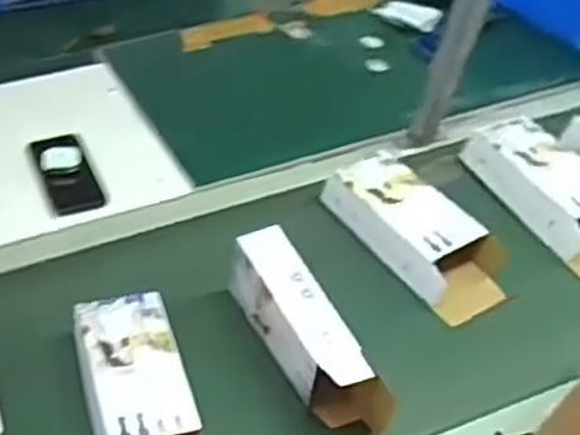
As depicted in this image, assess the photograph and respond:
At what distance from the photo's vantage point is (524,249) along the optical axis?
1.069 metres

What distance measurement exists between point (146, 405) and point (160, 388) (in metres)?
0.023

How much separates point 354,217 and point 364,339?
163 mm

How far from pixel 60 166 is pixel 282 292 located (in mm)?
387

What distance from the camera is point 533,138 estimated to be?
1.147 meters

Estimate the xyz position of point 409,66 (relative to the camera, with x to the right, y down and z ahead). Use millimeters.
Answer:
(177, -235, 1322)

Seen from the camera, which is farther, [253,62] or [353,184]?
[253,62]

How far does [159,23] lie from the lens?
262.5cm

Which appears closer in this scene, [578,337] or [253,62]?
[578,337]

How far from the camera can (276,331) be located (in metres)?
0.862

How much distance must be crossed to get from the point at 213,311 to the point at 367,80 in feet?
1.820

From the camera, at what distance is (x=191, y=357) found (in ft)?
3.111

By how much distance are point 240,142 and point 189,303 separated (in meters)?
0.466

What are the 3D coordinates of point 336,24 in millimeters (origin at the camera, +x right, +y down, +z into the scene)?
(66, -317, 1364)

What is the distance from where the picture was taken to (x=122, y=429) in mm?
731

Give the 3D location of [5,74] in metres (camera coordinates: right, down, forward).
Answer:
(-0.824, -0.419, 2.155)

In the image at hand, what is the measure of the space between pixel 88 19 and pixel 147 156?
159.1cm

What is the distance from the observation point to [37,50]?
7.601ft

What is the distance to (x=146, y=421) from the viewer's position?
743 mm

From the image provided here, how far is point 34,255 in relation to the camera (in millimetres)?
929
